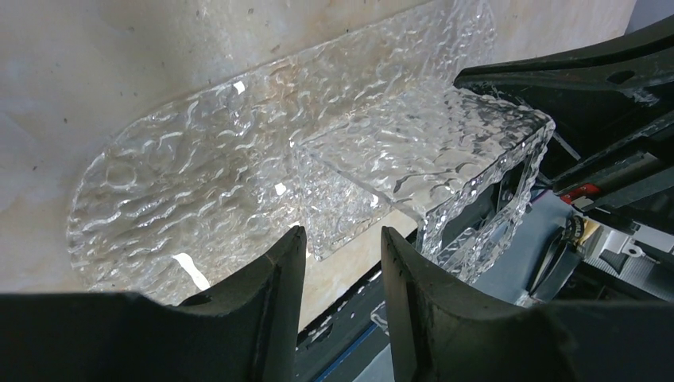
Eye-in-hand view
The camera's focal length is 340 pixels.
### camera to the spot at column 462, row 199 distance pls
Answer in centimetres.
It's roughly 13.0 centimetres from the lens.

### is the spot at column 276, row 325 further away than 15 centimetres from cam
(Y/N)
N.

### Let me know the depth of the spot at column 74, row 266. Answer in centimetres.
It's 13.1 centimetres away.

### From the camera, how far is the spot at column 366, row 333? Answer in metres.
It's 0.322 metres away.

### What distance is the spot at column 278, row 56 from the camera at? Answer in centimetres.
I'd estimate 15.3 centimetres.

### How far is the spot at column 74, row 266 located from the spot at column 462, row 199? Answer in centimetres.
About 15.1 centimetres.

